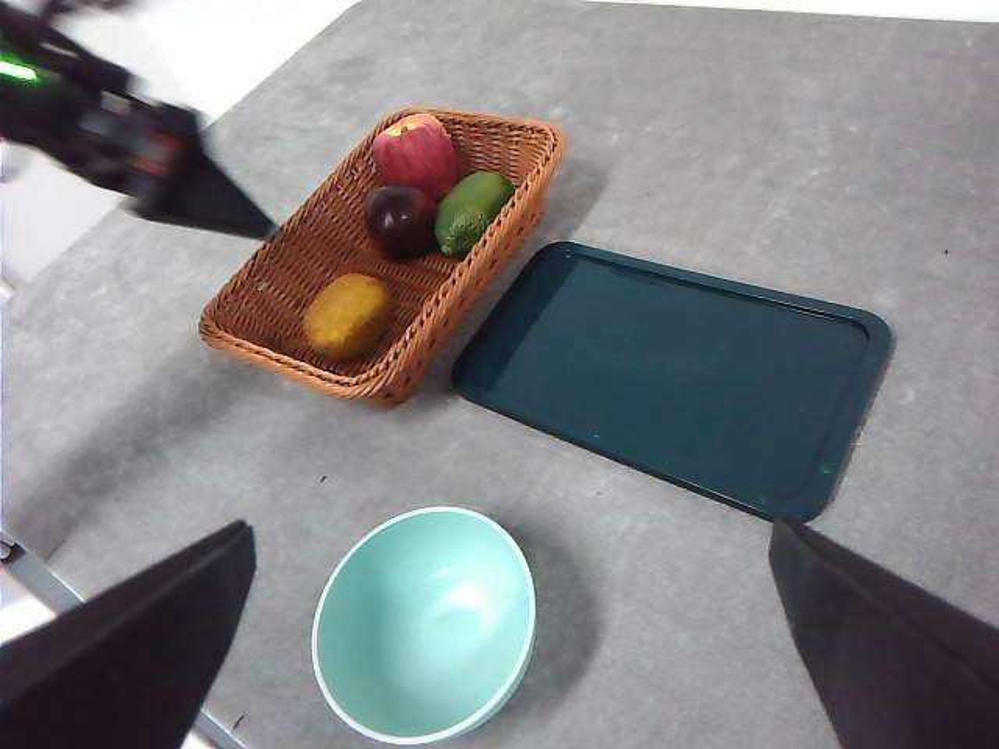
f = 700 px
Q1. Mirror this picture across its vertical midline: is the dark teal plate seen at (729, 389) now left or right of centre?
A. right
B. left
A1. B

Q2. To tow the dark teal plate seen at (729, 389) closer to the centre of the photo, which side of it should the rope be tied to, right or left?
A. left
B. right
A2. A

